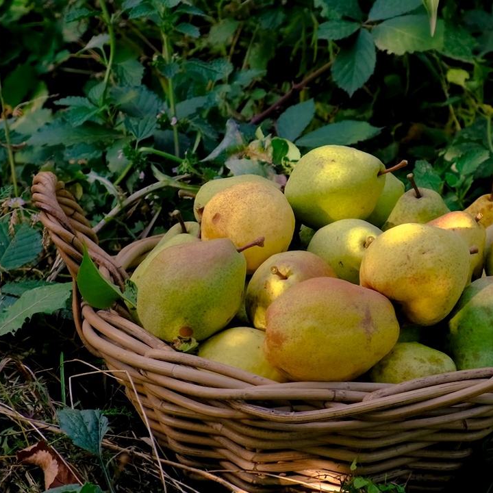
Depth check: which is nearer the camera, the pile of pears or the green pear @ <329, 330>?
It looks like the green pear is nearer.
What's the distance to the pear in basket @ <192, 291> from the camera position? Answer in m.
I'd say 0.781 metres.
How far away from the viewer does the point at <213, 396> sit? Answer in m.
It's about 0.725 metres away.
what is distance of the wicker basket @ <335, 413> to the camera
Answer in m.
Estimated at 0.712 metres.
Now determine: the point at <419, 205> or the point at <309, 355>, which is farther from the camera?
The point at <419, 205>, I'd say.
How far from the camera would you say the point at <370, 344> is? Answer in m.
About 0.750 metres from the camera.
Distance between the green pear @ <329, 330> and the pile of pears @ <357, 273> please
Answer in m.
Around 0.120 metres, point to point.
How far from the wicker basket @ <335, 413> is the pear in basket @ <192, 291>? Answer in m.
That's roughly 0.138 metres.
